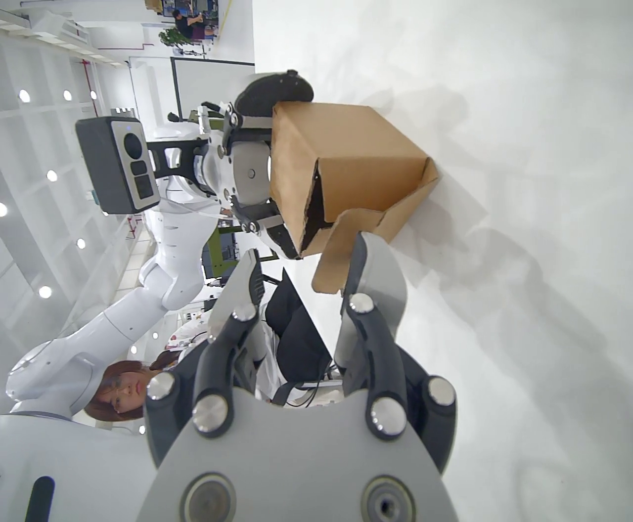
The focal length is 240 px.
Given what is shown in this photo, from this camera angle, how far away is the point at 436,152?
14.3 centimetres

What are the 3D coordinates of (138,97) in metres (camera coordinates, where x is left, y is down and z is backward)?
(3.857, -3.378, -5.075)

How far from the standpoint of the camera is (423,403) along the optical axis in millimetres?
62

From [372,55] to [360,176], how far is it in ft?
0.38

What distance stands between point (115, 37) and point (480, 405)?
24.305 ft

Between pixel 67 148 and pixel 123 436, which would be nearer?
pixel 123 436

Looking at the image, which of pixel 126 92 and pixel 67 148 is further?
pixel 126 92

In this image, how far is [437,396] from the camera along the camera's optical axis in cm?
6.2

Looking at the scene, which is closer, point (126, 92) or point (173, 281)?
point (173, 281)

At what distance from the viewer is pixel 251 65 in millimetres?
1301

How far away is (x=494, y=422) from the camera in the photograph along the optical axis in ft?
0.43

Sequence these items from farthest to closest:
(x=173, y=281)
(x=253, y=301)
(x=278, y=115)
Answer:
(x=173, y=281)
(x=278, y=115)
(x=253, y=301)

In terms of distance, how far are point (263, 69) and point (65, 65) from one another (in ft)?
23.37

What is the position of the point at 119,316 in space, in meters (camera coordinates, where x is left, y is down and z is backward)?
(0.366, 0.135, -0.437)

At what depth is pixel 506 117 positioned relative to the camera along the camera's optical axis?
0.10m

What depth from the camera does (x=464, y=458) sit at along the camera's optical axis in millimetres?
157

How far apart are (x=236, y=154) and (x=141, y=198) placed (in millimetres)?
86

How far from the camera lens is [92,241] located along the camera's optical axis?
5039 millimetres

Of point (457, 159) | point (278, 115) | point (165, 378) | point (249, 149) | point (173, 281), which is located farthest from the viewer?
point (173, 281)

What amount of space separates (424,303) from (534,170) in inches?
4.37

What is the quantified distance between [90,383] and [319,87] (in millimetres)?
649

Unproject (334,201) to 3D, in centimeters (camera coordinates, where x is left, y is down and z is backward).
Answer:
(-1.5, -2.8, -14.5)

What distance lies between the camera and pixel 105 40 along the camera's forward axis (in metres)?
4.39
